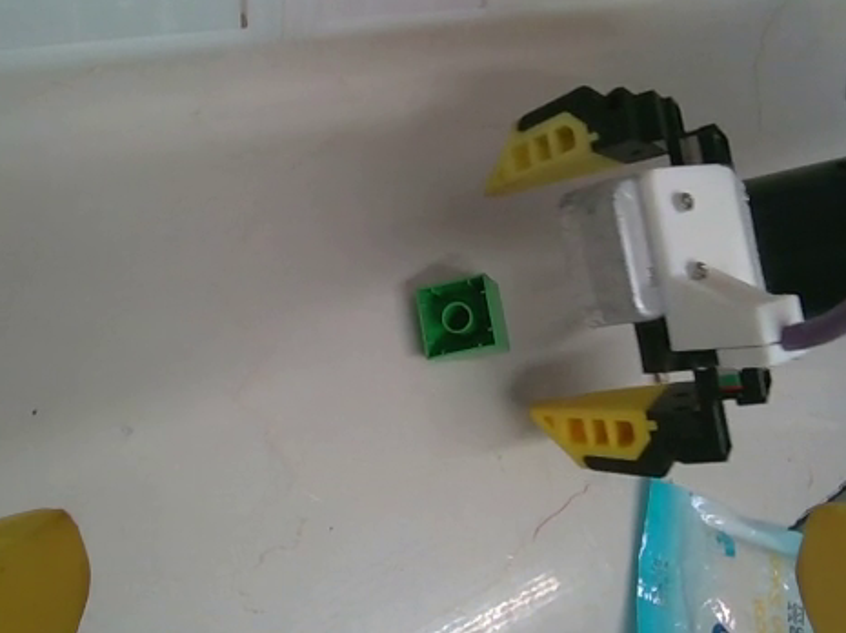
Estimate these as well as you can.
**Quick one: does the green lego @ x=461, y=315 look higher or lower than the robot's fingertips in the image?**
The green lego @ x=461, y=315 is higher in the image.

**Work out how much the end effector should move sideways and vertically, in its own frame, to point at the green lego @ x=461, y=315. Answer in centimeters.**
You'd move 1.1 cm to the right and 7.6 cm down.

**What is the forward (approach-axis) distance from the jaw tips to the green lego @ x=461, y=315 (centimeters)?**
Roughly 20.3 cm ahead of the tips.

